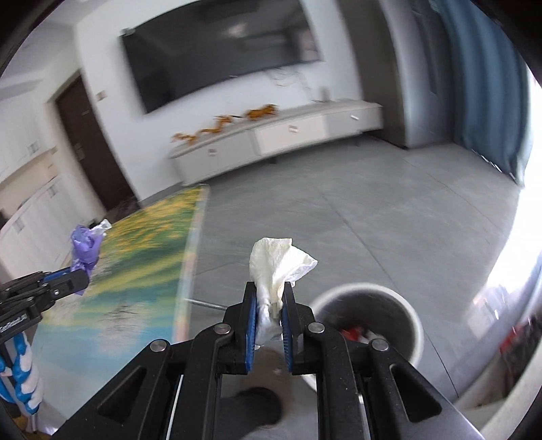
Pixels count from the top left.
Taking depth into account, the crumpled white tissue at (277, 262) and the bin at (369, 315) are 42.3 centimeters apart.
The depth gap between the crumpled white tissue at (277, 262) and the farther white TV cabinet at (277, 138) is 135.0 centimeters.
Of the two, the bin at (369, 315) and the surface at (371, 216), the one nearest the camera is the bin at (369, 315).
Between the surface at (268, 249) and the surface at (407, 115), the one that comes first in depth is the surface at (268, 249).
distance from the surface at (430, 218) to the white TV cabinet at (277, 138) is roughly 118.1 centimeters
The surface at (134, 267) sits 32.8 centimeters from the camera.
